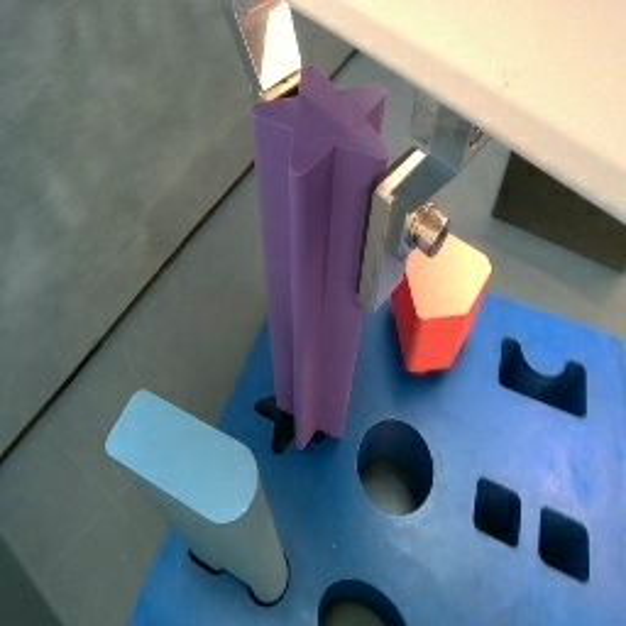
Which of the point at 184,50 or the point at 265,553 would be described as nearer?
the point at 265,553

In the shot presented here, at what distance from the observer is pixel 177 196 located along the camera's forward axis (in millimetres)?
383

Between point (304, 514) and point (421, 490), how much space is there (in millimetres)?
81

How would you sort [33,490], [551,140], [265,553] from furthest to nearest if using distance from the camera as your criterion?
[33,490] → [265,553] → [551,140]

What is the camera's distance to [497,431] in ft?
0.74

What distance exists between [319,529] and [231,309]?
0.18 m

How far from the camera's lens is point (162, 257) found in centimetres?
37.0

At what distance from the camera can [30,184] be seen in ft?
1.01

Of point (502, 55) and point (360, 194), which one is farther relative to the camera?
point (360, 194)

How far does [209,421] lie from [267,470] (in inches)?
3.53

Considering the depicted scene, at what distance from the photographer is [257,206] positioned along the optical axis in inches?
16.26

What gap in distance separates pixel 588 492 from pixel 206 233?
0.35 m

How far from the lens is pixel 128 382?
317 millimetres

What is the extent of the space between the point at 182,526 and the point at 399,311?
155mm

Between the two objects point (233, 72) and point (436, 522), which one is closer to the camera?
point (436, 522)

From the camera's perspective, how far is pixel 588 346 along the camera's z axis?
250 millimetres

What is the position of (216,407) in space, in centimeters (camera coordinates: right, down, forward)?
(-7.0, 5.4, 30.1)

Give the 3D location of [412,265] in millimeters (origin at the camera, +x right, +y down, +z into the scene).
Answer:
(62, -22, 225)

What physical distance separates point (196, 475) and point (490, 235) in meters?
0.34

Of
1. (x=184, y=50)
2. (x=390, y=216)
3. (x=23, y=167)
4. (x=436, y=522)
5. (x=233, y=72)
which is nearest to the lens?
(x=390, y=216)

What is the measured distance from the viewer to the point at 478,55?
0.07 meters

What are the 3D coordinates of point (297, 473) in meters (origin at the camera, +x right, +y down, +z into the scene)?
(-0.005, 0.068, 0.221)

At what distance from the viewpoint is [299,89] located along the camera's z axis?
0.426 feet
